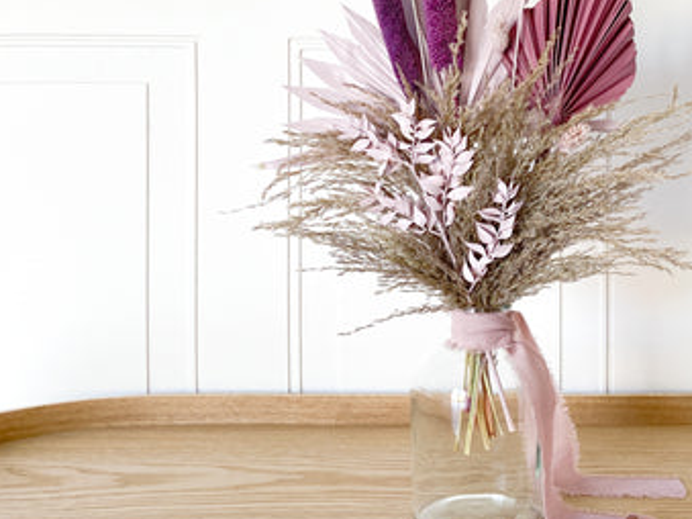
dist the pink velvet ribbon at pixel 566,446 to the clear glass vase at pixel 470,450? Measure in cm. -> 8.8 cm
How much further from the lens than the dried flower bouquet at pixel 478,129 is the spot at pixel 158,60? Measure in cm. -> 32.4 cm
How much farther from the viewer is the spot at pixel 168,127 than the pale pink leaf sprig at pixel 423,170? Measure in cm. -> 32.1 cm
How far into the scene is the clear glass vase, counting from the camera? Measure in cm. -> 79.3 cm
What's the z-distance of the pink palm leaf fan at pixel 580,39 from the camera? Measure in cm. -> 86.4 cm
